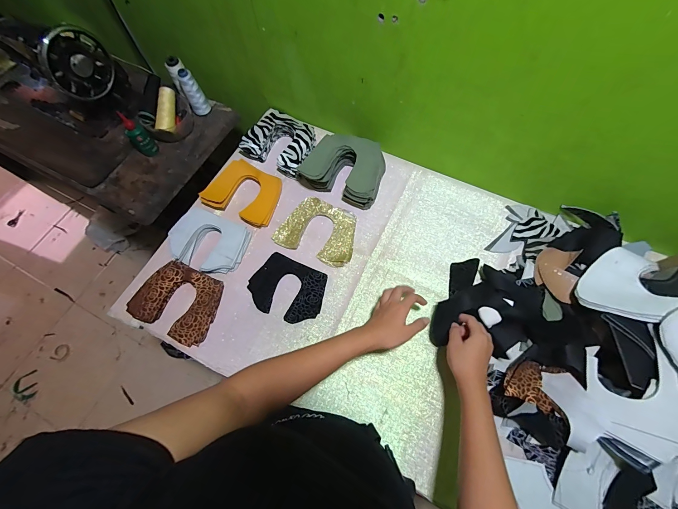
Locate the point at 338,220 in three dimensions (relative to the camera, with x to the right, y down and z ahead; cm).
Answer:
(0.1, -7.6, 66.1)

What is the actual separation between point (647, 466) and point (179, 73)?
1128mm

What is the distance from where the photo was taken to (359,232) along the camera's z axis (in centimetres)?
65.8

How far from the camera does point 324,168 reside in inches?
24.93

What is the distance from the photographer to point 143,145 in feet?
2.43

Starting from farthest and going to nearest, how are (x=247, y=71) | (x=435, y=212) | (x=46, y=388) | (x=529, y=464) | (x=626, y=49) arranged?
(x=46, y=388)
(x=247, y=71)
(x=435, y=212)
(x=529, y=464)
(x=626, y=49)

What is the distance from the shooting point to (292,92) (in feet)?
2.36

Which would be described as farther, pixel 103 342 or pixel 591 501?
pixel 103 342

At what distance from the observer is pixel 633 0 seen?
1.106 ft

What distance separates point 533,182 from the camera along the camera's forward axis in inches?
24.05

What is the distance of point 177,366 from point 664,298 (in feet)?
4.93

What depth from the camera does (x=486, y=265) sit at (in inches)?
23.46

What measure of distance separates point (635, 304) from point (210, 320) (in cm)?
73.2

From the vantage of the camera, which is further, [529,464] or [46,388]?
[46,388]

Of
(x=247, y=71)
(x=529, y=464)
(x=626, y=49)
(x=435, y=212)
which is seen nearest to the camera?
(x=626, y=49)

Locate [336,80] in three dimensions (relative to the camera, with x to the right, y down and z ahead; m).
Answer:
(-0.005, -0.369, 0.635)

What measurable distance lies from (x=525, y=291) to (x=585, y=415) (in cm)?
20.8

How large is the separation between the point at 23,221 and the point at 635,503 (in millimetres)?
2663

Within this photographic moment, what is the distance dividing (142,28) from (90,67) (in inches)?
8.23

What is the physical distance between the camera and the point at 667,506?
17.52 inches

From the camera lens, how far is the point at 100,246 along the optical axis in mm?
1466

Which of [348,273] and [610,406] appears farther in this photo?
[348,273]

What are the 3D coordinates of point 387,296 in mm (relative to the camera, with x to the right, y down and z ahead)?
(86, 74, 528)
